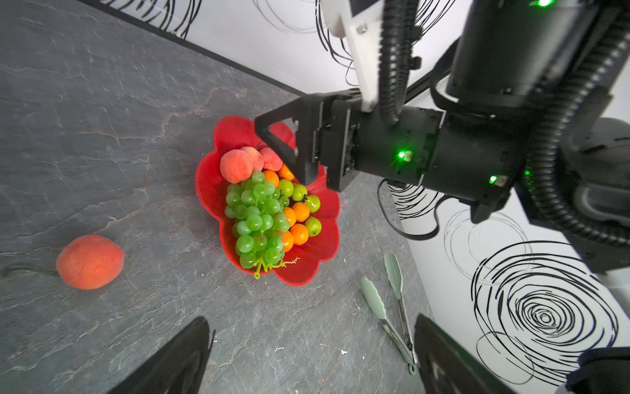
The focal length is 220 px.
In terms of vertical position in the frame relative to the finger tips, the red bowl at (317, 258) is further up.
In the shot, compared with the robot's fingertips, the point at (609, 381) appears lower.
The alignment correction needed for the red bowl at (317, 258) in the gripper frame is 1.1 centimeters right and 14.4 centimeters down.
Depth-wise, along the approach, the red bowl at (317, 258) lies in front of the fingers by 20.8 centimeters.
